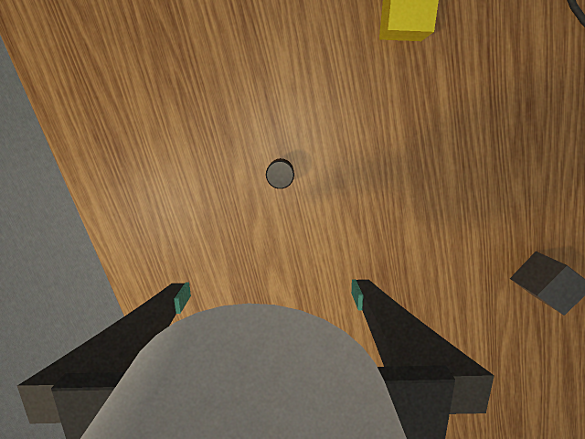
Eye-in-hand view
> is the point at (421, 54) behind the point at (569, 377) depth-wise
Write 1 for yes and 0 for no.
0
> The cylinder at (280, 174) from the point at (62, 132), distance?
Around 182 millimeters.
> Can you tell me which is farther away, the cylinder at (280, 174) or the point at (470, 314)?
I'd go with the point at (470, 314).
